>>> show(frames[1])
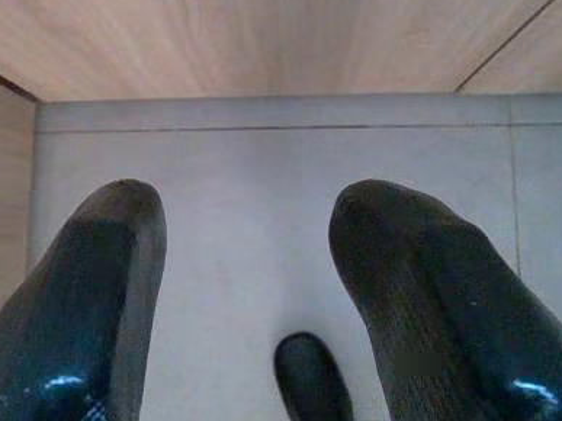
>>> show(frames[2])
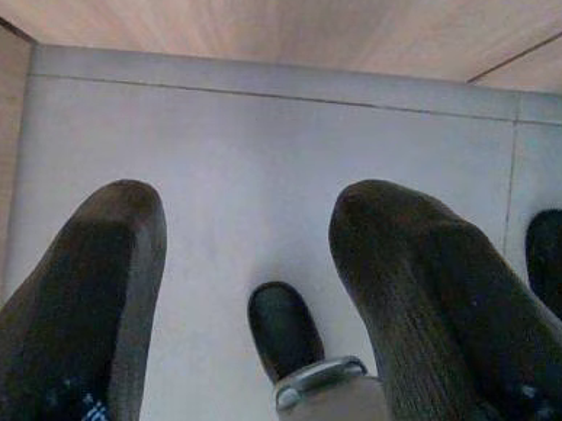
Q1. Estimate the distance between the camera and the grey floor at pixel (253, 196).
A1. approximately 0.682 m

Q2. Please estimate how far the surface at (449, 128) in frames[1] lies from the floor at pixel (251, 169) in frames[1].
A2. approximately 0.232 m

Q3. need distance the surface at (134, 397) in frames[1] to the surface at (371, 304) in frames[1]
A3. approximately 0.038 m

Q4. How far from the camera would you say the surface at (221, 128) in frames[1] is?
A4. approximately 0.701 m

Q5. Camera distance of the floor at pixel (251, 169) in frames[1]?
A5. approximately 0.700 m

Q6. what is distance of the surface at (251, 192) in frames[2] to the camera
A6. approximately 0.681 m

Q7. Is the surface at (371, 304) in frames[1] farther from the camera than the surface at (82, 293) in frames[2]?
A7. yes

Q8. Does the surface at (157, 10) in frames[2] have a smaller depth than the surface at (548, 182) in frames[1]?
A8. yes

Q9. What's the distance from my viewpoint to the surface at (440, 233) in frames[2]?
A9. approximately 0.076 m

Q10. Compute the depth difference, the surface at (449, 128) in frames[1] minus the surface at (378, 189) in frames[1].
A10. approximately 0.602 m

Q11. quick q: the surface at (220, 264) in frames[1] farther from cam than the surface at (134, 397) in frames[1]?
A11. yes

